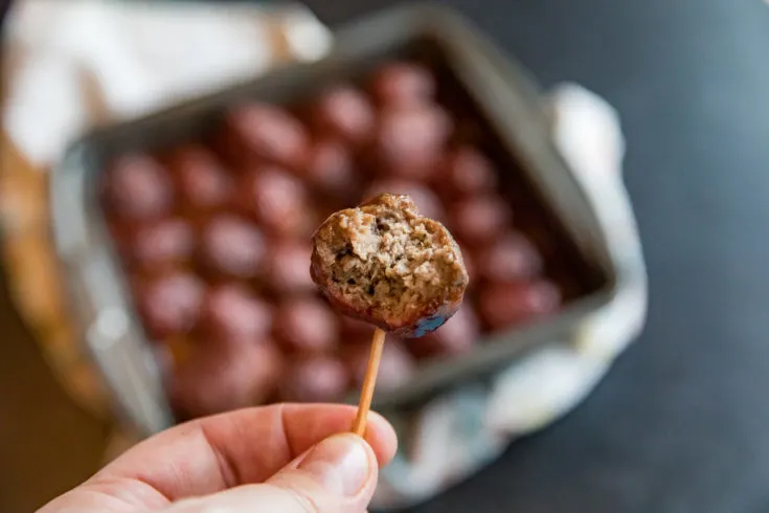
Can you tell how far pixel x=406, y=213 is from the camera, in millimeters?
around 260 millimeters
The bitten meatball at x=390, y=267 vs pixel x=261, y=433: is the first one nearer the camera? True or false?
true
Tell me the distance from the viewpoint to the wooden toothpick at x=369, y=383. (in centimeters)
around 25.3 centimeters
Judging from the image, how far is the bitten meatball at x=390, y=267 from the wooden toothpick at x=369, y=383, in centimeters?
around 2.3 centimeters
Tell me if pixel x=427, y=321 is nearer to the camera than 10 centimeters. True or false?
false
